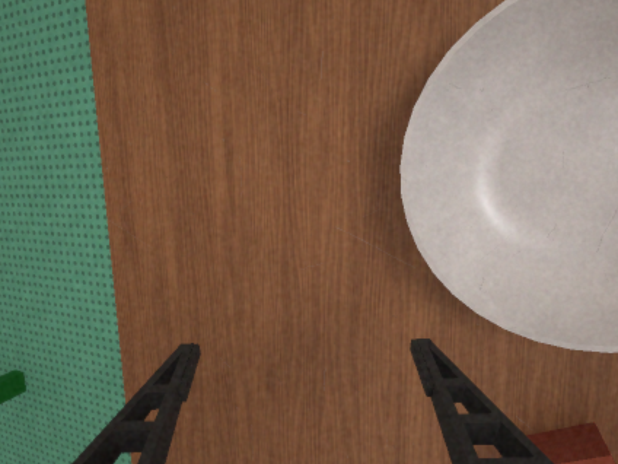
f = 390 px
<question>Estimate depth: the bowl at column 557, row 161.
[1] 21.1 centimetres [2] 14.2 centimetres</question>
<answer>1</answer>
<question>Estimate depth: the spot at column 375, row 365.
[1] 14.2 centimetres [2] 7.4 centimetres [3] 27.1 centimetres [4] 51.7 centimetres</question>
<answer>3</answer>
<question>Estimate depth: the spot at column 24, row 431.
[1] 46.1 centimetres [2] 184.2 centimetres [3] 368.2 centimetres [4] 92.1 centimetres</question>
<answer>2</answer>
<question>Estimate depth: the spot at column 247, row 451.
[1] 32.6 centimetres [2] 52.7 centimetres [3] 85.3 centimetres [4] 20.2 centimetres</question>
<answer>1</answer>
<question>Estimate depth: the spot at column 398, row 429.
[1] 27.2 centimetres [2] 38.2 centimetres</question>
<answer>1</answer>
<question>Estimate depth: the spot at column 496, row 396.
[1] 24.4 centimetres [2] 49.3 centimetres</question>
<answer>1</answer>
